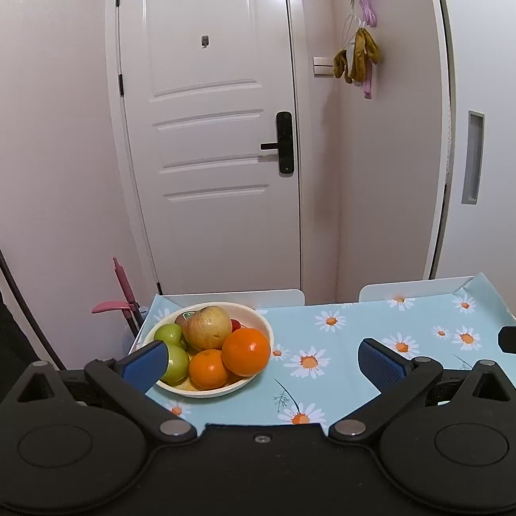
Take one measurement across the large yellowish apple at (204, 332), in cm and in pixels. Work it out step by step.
Actual size ≈ 6.8 cm
Opposite edges: (189, 343), (228, 317)
Size in the image = √((228 - 189)² + (343 - 317)²) = 47 px
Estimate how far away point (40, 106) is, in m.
0.612
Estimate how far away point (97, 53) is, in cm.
85.9
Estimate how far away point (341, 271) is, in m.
1.423
